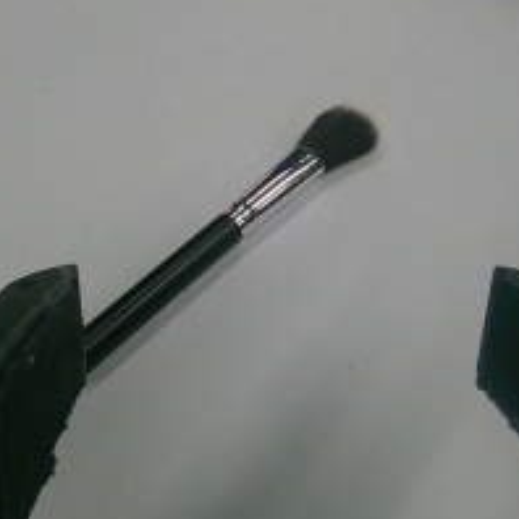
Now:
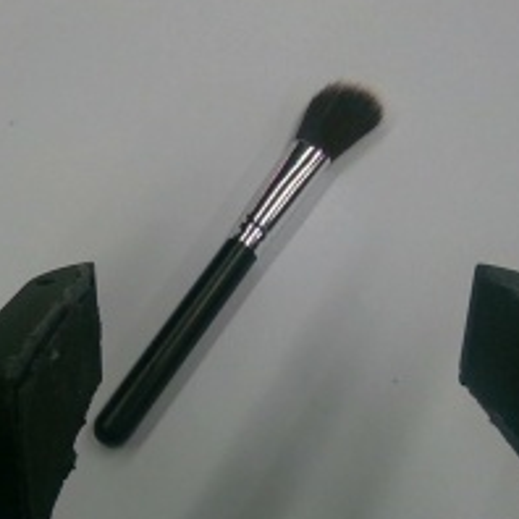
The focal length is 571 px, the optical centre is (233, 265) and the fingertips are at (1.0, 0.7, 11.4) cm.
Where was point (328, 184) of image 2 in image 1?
[319, 192]
